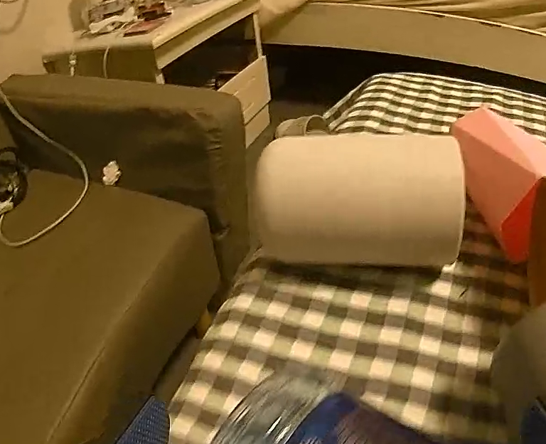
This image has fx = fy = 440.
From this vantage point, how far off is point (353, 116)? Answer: 36.4 cm
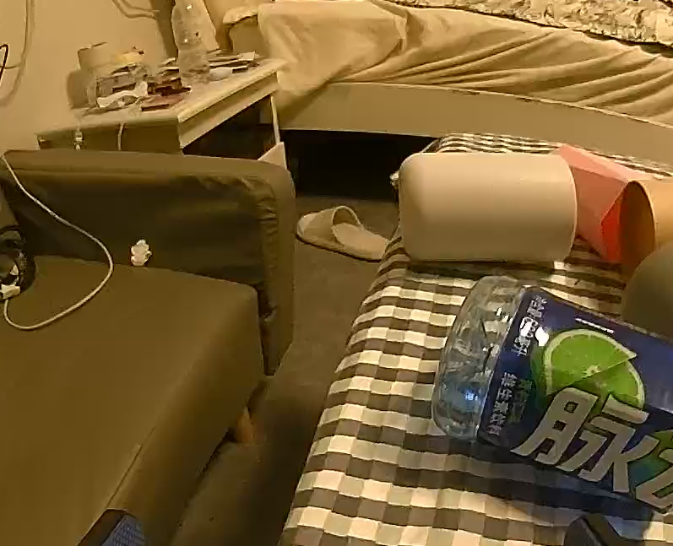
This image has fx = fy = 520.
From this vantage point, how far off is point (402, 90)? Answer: 126.5 cm
